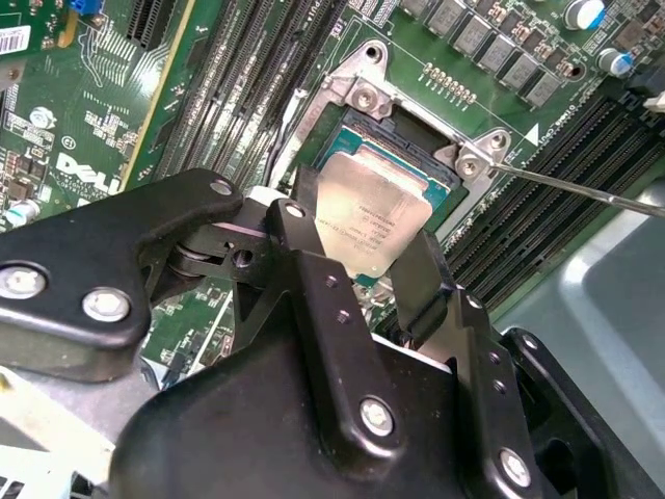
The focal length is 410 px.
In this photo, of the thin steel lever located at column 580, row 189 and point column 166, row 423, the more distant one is the thin steel lever located at column 580, row 189.
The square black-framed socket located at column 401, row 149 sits 15.1 centimetres from the camera.
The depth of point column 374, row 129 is 14.8 centimetres.
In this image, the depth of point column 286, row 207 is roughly 11.1 centimetres.
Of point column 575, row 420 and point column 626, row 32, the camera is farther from point column 626, row 32.
